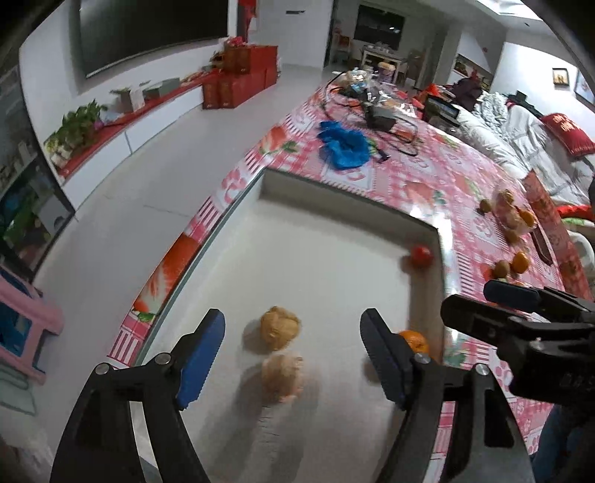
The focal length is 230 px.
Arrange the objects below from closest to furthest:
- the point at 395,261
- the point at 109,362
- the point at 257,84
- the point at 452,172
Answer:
1. the point at 109,362
2. the point at 395,261
3. the point at 452,172
4. the point at 257,84

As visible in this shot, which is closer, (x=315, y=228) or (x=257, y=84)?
(x=315, y=228)

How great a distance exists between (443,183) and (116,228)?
4.159 feet

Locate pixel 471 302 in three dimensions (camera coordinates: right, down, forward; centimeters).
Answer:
(9.1, 2.5, 8.7)

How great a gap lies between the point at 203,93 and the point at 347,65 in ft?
14.17

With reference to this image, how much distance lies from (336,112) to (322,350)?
515 mm

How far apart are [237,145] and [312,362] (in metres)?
1.46

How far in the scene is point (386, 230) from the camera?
23.9 centimetres

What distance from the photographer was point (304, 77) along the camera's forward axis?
2695 millimetres

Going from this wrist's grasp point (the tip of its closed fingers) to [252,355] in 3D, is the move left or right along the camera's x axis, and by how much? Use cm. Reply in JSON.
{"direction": "left", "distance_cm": 2.9}

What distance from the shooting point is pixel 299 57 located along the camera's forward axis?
10.222 feet

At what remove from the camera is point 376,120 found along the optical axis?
0.41m

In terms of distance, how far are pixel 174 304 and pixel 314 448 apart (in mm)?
147

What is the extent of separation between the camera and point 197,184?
1086 mm

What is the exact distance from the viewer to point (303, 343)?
169mm

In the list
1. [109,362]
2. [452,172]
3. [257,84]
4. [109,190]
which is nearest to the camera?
[109,362]

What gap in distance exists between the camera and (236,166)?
24.0cm

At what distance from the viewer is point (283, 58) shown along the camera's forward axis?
3.14 m

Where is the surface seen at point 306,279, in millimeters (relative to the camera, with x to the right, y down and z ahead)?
(13, 23, 202)

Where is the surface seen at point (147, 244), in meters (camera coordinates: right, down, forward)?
(-0.635, -0.041, 0.857)

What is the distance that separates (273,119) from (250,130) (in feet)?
0.91

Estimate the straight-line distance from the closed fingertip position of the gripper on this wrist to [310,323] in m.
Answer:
0.06

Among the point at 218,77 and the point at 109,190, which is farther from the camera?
the point at 218,77

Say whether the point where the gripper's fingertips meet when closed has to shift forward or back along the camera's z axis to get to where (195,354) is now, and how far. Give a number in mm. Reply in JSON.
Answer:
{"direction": "back", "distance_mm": 53}

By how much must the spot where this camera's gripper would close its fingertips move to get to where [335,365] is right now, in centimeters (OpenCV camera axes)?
(3.4, 5.2, 2.9)

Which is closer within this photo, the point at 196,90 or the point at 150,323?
the point at 150,323

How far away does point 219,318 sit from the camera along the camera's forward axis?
10.7cm
